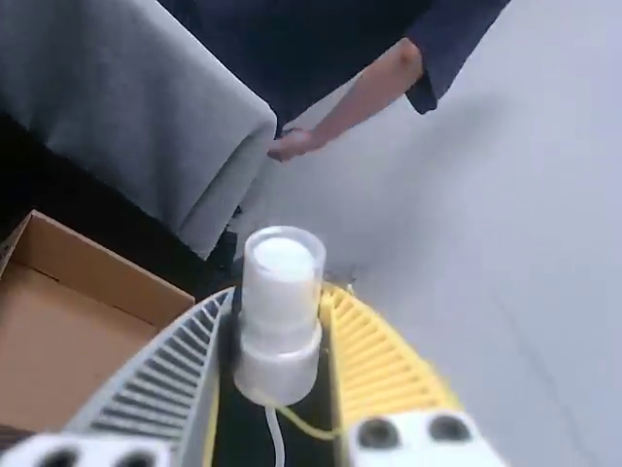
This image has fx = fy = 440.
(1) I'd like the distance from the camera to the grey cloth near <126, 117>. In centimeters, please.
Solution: 42.1 centimeters
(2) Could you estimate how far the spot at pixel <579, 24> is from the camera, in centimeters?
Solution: 108.3 centimeters
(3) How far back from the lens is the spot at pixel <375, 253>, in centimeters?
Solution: 118.2 centimeters
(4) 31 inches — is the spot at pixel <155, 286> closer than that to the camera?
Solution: Yes
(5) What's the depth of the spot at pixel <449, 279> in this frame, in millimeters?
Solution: 964 millimeters
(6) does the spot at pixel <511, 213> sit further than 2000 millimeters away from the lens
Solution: No
